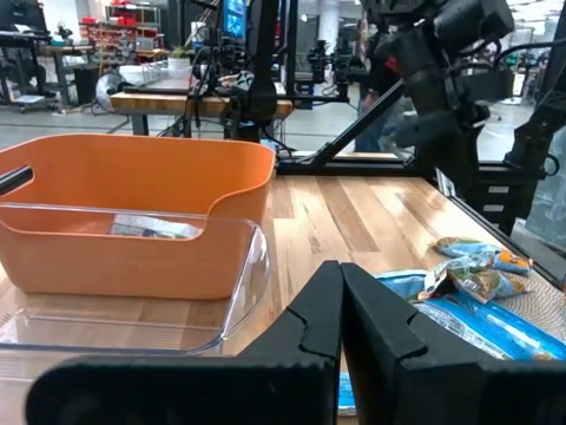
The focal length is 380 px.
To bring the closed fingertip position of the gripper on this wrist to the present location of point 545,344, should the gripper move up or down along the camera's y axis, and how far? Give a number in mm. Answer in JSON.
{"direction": "down", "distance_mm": 82}

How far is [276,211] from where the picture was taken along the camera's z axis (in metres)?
0.588

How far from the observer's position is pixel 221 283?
383mm

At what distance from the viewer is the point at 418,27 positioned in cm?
43.5

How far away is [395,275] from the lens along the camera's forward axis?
0.385m

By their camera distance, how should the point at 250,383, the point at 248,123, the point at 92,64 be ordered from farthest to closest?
the point at 92,64 → the point at 248,123 → the point at 250,383

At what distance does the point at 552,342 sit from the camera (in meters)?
0.279

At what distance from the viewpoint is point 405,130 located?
1.374 ft

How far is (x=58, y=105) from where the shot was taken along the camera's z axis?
13.548ft

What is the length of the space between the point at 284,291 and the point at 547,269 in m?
0.318

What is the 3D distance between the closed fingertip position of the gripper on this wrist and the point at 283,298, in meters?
0.288

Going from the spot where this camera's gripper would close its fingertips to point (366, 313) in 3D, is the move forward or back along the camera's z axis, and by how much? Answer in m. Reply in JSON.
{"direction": "back", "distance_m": 0.035}

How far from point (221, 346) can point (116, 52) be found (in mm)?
3805

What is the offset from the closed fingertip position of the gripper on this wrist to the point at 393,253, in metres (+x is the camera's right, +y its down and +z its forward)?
(0.122, 0.031, 0.366)

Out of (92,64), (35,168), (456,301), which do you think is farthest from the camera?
(92,64)

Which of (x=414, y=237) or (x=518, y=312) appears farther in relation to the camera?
(x=414, y=237)

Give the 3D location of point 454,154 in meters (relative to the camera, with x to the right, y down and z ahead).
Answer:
(0.205, -0.070, 0.442)

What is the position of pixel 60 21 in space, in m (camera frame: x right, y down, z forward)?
(-2.199, -1.893, 3.951)

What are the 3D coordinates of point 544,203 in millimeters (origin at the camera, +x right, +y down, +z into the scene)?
(1192, -41, 1646)

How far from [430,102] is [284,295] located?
275 mm

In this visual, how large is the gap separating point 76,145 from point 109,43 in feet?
11.638

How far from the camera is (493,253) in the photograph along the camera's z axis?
416mm

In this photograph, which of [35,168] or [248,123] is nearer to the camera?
[35,168]

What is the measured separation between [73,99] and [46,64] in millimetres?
467

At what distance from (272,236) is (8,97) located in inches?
181.48

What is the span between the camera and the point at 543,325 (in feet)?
1.075

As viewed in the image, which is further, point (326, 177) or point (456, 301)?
point (326, 177)
